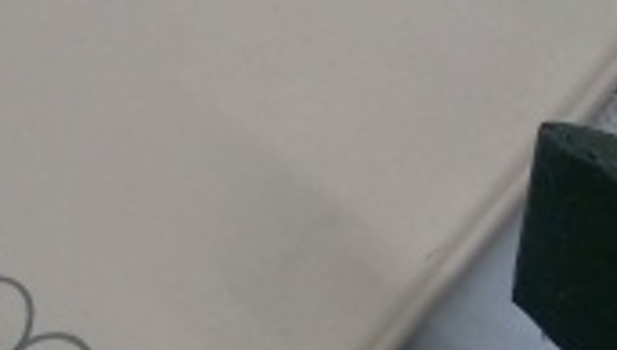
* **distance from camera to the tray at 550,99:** 16.3 centimetres
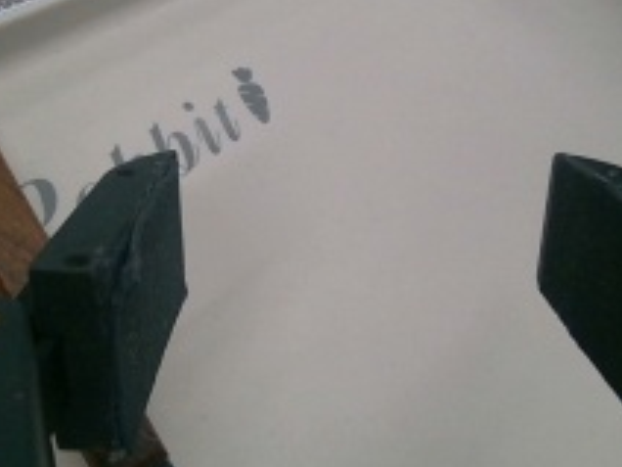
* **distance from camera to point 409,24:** 23.5 centimetres
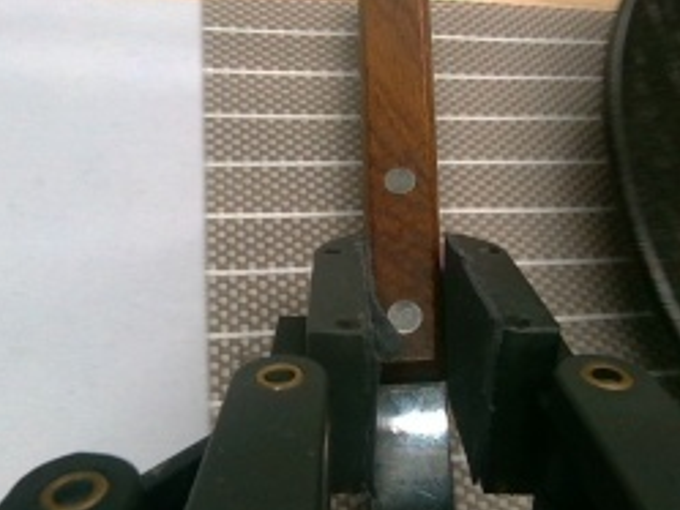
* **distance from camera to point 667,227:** 10.9 centimetres
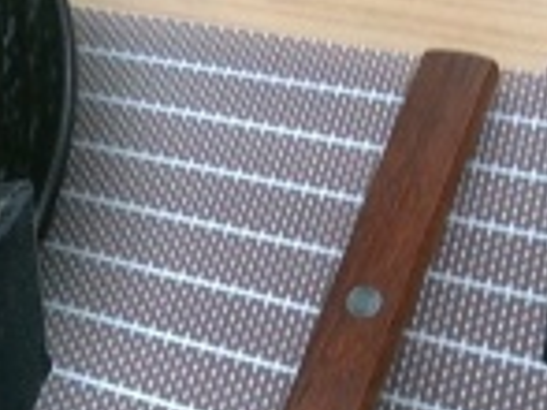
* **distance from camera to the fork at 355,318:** 13.7 centimetres
